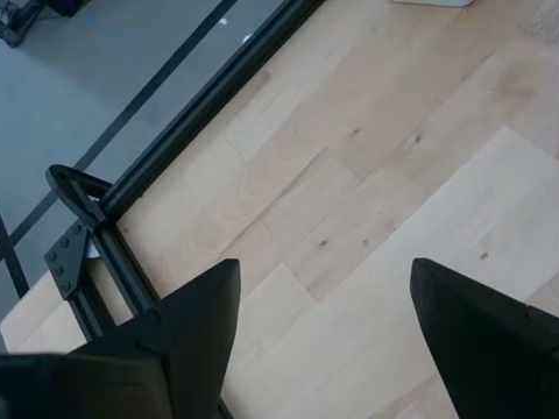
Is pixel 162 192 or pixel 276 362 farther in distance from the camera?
pixel 162 192

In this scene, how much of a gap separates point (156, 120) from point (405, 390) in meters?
1.556

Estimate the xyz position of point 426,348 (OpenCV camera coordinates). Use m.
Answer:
(0.103, 0.097, 0.257)

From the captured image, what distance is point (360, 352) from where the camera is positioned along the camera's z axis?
10.79 inches

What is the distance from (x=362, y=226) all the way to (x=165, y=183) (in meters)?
0.207

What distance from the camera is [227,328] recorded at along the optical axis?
9.1 cm

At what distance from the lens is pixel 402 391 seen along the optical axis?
0.842ft

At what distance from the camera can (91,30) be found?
1961mm

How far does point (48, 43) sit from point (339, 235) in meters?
2.407

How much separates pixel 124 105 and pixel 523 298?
5.845 feet

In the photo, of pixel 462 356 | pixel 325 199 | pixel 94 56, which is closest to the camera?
pixel 462 356

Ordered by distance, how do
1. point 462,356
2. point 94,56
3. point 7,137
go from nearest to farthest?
point 462,356, point 94,56, point 7,137

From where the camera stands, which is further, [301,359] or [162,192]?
[162,192]

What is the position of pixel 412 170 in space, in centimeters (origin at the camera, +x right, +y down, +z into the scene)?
(10.5, -3.1, 29.1)

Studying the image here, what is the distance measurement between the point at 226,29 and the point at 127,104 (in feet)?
1.806

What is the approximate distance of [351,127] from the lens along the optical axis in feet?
1.054

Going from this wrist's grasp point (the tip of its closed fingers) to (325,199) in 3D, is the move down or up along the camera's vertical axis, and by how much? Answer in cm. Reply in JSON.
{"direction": "up", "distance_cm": 2.8}

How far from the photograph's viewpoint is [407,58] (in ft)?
1.037

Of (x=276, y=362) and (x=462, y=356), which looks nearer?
(x=462, y=356)

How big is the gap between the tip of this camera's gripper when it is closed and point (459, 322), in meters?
0.039

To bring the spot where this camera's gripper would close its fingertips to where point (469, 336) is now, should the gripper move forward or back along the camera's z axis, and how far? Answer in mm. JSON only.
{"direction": "back", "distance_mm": 34}

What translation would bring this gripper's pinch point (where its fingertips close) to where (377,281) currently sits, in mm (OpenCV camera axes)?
(60, 34, 173)

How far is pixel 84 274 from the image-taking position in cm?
37.9

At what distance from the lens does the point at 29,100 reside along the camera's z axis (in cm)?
203.4

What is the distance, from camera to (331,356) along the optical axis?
0.925 ft

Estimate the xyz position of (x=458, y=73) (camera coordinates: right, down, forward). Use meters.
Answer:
(0.143, -0.108, 0.295)

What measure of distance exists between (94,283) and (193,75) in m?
1.369
